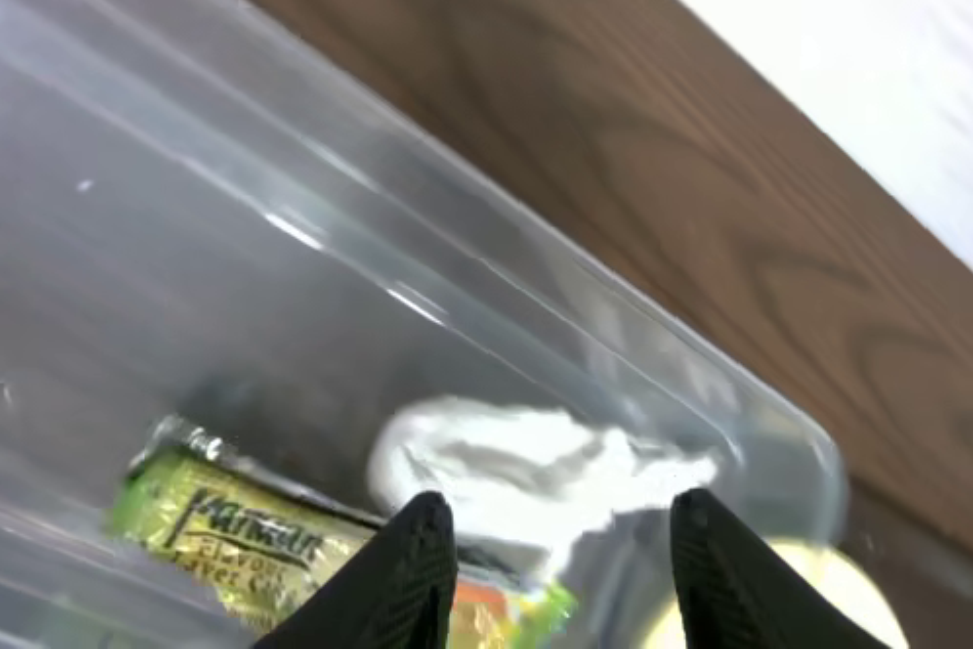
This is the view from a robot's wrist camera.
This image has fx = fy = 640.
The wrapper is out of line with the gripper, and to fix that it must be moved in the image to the right.
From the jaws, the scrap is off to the left as seen in the photo.
